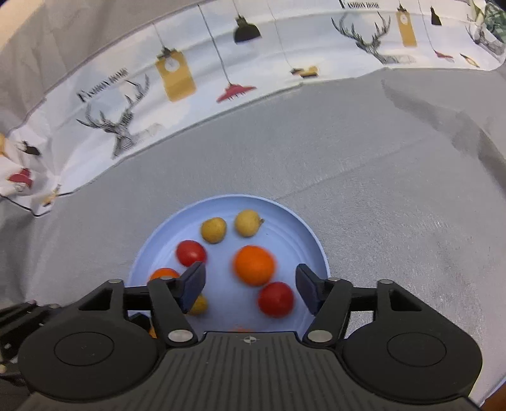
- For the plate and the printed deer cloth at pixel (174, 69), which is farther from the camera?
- The printed deer cloth is the farther one.
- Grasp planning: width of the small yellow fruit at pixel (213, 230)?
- It's about 28 mm across.
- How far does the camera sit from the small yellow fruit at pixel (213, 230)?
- The small yellow fruit at pixel (213, 230) sits about 240 mm away.
